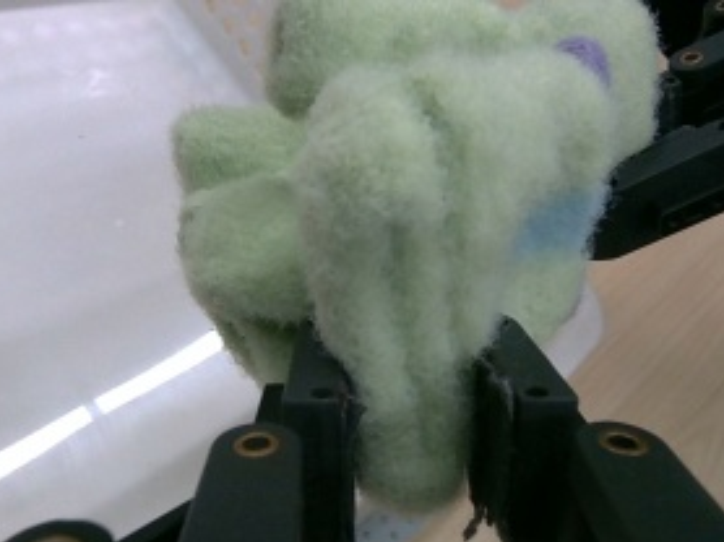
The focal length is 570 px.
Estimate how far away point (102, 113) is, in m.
0.256
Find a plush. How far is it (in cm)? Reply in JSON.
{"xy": [394, 201], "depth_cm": 7.1}
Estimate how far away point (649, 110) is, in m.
0.127
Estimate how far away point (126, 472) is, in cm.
19.5
